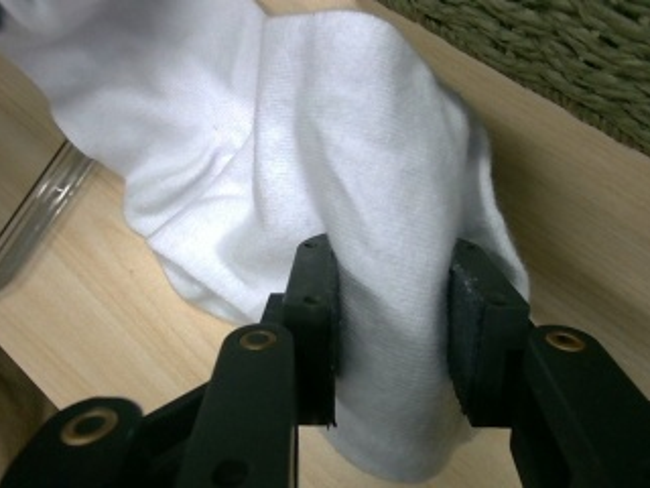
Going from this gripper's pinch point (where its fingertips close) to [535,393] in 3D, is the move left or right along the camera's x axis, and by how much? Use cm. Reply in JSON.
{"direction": "right", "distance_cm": 1.7}

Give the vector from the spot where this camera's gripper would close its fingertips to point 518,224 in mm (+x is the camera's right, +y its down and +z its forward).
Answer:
(46, -12, 23)

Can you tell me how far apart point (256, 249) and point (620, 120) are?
106mm

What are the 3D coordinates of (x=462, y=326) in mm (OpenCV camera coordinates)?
(25, 15, 78)

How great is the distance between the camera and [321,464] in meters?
0.144

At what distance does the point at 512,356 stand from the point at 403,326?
0.065ft

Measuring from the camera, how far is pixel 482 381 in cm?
7.2

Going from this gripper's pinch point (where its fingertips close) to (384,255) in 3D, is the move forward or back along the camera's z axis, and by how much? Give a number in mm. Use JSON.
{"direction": "back", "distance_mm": 31}

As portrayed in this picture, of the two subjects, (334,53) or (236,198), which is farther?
(236,198)

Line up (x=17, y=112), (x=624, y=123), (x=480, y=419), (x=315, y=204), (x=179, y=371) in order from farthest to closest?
(x=17, y=112) → (x=179, y=371) → (x=624, y=123) → (x=315, y=204) → (x=480, y=419)

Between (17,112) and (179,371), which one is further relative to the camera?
(17,112)

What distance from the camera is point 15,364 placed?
22.7 centimetres

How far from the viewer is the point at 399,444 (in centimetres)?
9.0

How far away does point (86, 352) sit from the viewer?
17.0cm

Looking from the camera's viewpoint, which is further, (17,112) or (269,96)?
(17,112)

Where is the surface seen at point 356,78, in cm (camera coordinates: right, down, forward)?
(0.6, -3.0, 8.0)

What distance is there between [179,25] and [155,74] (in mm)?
16

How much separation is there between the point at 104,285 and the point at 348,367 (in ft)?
0.398

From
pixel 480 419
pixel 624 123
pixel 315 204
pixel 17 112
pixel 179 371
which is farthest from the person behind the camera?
pixel 17 112

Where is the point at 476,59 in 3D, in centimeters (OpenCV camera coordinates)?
(5.0, -6.0, 14.2)

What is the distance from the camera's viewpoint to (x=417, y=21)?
14.6cm

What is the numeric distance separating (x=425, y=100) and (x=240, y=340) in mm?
53

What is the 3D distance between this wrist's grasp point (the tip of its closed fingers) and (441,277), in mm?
30

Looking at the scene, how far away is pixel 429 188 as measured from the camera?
0.081 m

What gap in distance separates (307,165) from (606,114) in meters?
0.090

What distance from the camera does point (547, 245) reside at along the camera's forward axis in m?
0.132

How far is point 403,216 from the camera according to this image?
8.1 centimetres
